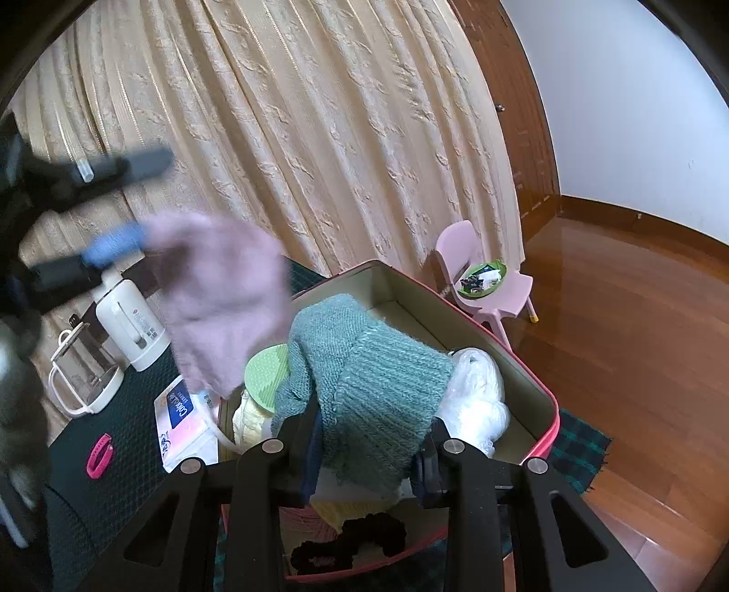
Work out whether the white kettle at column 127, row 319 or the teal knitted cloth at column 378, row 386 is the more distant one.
The white kettle is farther.

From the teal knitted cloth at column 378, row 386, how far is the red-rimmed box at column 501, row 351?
That's roughly 8.6 cm.

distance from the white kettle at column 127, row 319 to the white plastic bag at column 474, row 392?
61.4 cm or so.

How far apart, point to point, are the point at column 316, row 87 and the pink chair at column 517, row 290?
It comes to 98.3 cm.

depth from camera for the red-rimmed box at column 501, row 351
14.2 cm, roughly.

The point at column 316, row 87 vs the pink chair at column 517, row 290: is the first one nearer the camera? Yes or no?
yes

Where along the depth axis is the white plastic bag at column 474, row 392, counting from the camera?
Estimated at 12.8 cm.

